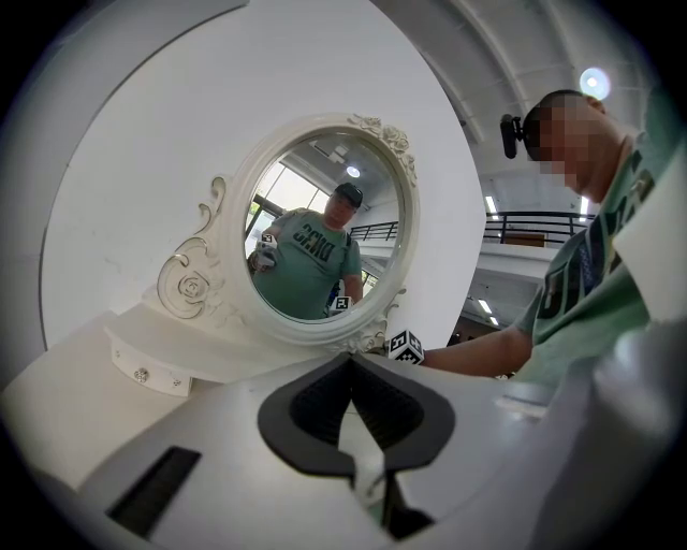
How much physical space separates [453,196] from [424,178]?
0.885 ft

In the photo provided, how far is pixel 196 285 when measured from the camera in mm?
262

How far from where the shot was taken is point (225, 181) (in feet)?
0.846

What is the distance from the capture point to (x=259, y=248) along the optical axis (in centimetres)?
34.8

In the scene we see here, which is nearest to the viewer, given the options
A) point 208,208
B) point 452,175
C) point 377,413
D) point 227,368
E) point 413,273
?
point 377,413

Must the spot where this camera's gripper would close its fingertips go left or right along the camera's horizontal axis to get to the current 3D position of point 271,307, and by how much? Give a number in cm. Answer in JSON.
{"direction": "left", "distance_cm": 19.4}

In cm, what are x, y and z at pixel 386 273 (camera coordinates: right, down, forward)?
(14.1, -0.1, 54.8)

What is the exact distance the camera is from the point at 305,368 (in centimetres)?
8.1

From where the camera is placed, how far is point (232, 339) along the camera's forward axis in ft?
1.062

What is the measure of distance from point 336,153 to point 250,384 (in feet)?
1.706

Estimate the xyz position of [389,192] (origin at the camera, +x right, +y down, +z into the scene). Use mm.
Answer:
(146, -274, 508)

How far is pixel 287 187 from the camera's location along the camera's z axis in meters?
0.356

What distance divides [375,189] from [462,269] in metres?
0.734

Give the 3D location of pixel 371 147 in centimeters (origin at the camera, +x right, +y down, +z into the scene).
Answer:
(8.3, -40.4, 44.1)

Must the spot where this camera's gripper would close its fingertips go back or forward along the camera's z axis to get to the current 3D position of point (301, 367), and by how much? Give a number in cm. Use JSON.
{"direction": "back", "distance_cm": 2.8}

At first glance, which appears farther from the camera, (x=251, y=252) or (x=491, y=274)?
(x=491, y=274)

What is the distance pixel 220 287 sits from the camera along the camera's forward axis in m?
0.298

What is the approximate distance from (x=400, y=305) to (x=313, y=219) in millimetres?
416

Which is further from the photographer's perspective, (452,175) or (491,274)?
(491,274)

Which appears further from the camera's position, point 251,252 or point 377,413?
point 251,252

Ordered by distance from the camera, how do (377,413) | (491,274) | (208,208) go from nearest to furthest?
(377,413), (208,208), (491,274)

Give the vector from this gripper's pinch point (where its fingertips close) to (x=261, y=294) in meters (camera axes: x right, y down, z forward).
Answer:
(-0.212, -0.002, 0.254)

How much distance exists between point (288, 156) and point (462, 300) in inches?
46.41

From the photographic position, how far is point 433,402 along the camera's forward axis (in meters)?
0.050

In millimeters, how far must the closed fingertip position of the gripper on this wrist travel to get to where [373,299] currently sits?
418

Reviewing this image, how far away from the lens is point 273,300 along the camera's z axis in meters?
0.385

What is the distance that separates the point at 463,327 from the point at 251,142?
23.744ft
